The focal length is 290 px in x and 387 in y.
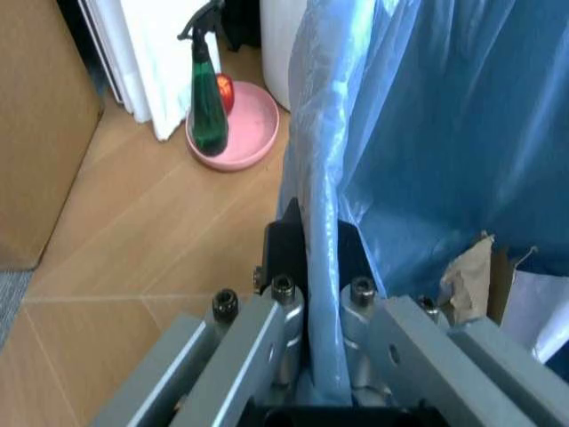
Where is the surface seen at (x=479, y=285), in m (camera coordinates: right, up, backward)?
(0.150, -0.039, -0.214)

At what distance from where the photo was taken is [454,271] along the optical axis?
22.6 centimetres

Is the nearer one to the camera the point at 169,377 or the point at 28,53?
the point at 169,377

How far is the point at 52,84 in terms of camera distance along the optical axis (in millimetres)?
520

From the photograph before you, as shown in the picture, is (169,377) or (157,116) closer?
(169,377)

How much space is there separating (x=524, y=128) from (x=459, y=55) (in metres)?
0.05

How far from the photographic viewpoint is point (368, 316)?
8.7 cm

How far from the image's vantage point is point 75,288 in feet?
1.60

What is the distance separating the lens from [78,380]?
427 millimetres

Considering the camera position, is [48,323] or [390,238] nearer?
[390,238]

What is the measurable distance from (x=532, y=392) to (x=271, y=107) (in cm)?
65.5

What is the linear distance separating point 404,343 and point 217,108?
22.14 inches

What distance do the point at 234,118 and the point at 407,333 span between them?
65.2cm

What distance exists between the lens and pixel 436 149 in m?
0.22

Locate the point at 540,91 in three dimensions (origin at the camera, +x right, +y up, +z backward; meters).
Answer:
(0.155, 0.056, -0.169)

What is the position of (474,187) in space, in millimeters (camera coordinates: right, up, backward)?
(150, 17, -219)

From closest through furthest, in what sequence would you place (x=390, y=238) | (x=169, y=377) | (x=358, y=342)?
(x=169, y=377)
(x=358, y=342)
(x=390, y=238)

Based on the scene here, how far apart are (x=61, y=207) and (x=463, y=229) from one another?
0.66 metres

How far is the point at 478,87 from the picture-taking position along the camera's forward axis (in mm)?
190

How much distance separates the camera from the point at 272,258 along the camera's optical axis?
0.349ft

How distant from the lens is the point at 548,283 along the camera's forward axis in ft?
0.64

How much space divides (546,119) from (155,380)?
232mm

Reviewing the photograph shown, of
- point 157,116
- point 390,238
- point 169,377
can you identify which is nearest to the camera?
point 169,377
